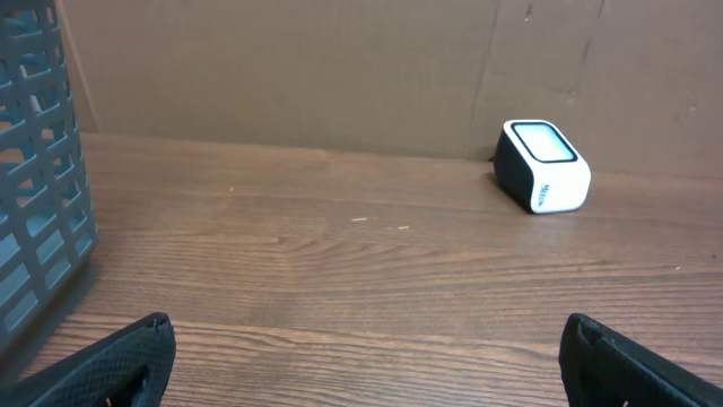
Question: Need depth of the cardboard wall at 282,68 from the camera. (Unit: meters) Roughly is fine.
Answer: 0.59

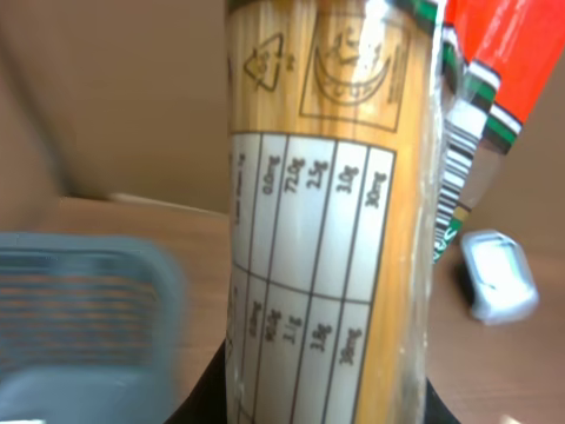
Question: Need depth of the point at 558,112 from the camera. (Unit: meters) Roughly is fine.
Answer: 0.52

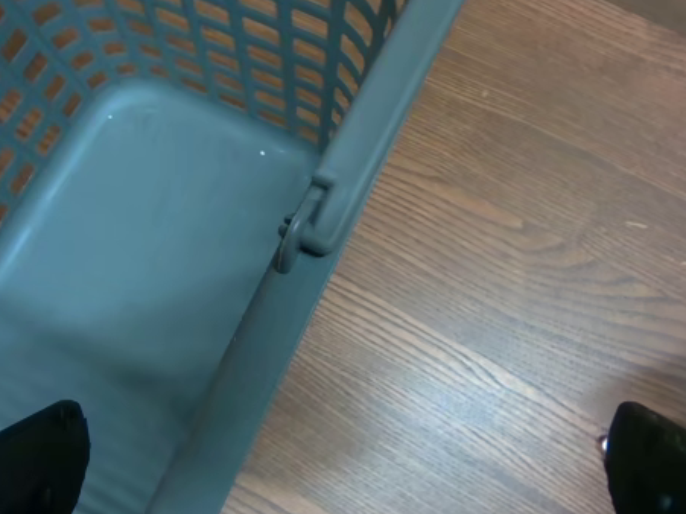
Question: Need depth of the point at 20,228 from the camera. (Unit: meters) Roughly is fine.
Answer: 0.39

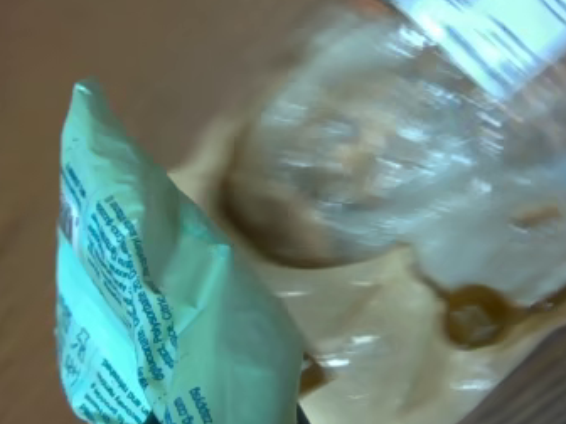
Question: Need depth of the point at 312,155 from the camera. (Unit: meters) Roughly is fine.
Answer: 0.22

